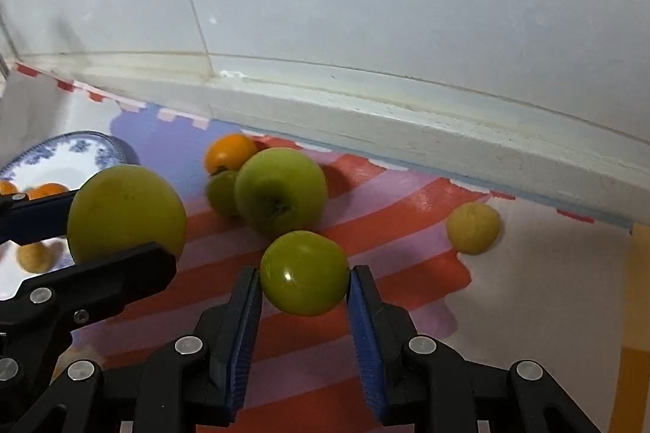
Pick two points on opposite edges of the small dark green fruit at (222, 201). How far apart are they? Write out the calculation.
Physical size: about 2.7 cm
Opposite edges: (221, 173), (223, 218)
Size in the image = sqrt((223 - 221)^2 + (218 - 173)^2) = 45 px
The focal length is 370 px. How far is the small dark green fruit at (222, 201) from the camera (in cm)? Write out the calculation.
Distance = focal length * physical size / size in the image = 370 * 2.7 / 45 = 22.2 cm
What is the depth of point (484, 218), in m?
0.17
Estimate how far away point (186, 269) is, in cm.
20.2
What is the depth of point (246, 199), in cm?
18.8
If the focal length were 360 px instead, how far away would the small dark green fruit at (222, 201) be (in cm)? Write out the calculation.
Distance = focal length * physical size / size in the image = 360 * 2.7 / 45 = 21.6 cm
